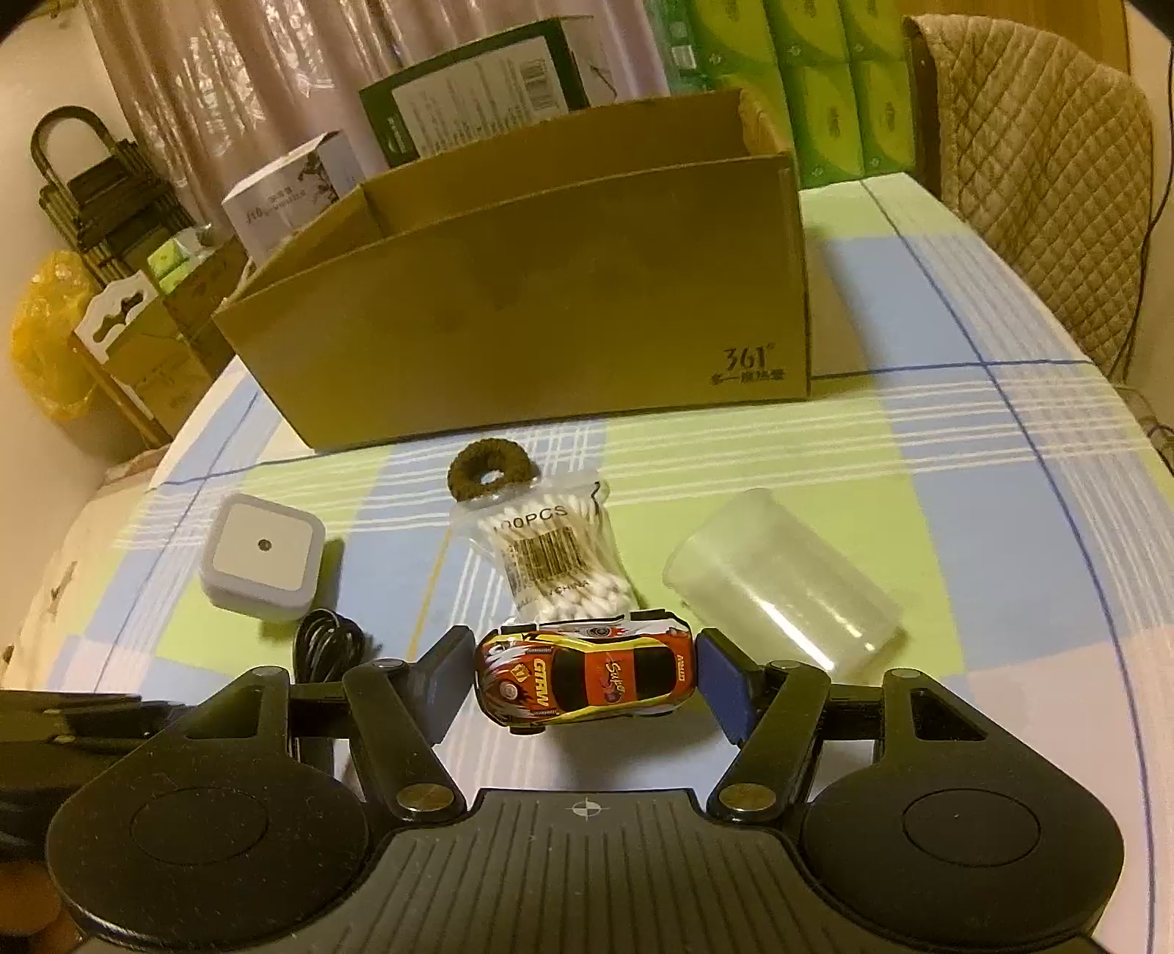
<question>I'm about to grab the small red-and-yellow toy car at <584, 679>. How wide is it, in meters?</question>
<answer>Approximately 0.024 meters.</answer>
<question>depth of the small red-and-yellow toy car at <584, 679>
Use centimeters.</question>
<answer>Approximately 12.3 centimeters.</answer>
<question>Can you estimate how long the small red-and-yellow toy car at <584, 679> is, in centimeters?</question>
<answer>Approximately 5.3 centimeters.</answer>
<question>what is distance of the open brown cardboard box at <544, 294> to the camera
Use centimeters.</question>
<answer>Approximately 23.9 centimeters.</answer>
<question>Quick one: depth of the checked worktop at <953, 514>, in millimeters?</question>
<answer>Approximately 198 millimeters.</answer>
